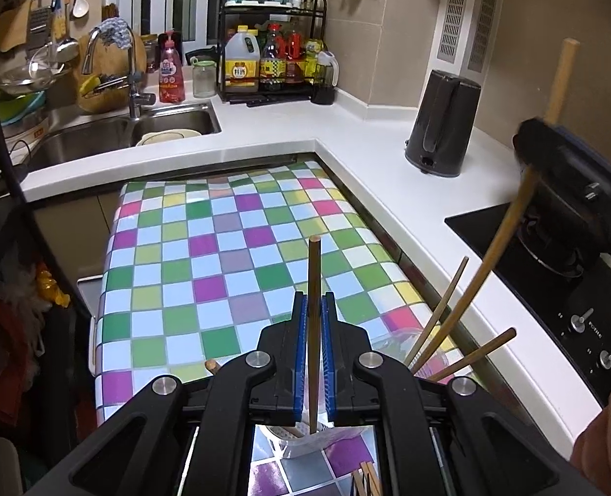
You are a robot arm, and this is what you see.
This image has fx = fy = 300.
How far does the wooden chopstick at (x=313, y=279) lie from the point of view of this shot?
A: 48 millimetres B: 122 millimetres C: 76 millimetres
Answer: B
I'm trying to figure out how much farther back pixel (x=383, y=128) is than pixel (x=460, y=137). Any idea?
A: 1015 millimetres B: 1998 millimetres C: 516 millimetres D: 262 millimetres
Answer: D
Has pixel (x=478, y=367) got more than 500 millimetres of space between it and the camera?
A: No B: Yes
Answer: A
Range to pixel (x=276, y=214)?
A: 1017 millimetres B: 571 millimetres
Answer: B
